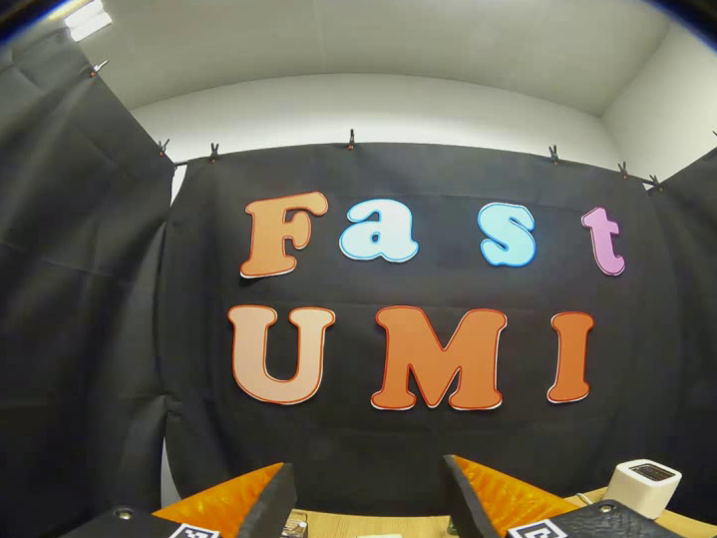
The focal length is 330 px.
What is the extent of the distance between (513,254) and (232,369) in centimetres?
89.4

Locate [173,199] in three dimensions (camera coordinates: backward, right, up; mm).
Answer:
(-1050, -704, 326)

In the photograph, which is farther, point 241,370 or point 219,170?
point 219,170

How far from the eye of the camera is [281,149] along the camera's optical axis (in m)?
1.129

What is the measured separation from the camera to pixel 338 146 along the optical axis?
3.594 feet

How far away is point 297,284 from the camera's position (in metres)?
0.887

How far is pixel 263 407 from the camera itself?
0.770m

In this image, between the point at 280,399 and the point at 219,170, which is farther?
the point at 219,170

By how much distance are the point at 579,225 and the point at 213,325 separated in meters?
1.225

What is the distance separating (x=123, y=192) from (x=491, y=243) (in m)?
1.162

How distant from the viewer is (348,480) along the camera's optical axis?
67.0 cm

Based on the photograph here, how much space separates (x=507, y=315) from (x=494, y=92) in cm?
205.5

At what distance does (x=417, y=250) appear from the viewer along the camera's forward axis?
2.895ft

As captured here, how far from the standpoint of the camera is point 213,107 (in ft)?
5.612

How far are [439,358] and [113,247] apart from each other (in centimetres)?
99.4

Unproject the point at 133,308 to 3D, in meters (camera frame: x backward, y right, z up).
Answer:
(-0.774, -0.675, -0.112)

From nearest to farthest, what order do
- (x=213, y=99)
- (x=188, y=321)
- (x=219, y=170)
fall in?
(x=188, y=321) < (x=219, y=170) < (x=213, y=99)

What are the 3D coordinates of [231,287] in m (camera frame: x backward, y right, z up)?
(-0.915, -0.386, -0.058)

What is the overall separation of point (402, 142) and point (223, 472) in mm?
1432

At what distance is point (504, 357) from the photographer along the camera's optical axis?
738 millimetres

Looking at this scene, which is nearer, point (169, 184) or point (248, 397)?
point (248, 397)

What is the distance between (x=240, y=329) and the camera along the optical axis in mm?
859

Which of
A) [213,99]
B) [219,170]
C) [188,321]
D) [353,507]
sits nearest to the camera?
[353,507]
